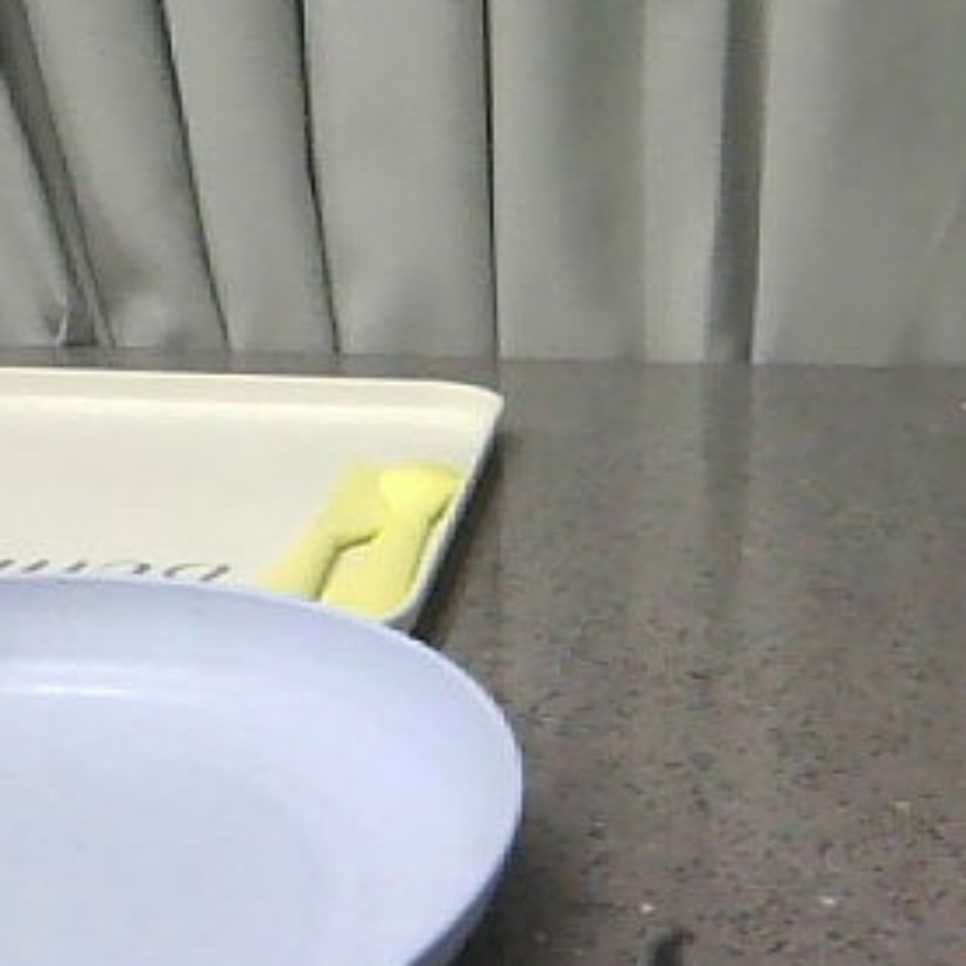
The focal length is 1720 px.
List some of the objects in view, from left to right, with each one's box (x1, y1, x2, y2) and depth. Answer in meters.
1. yellow knife: [259, 462, 388, 598]; 0.524 m
2. yellow knife: [322, 462, 462, 620]; 0.465 m

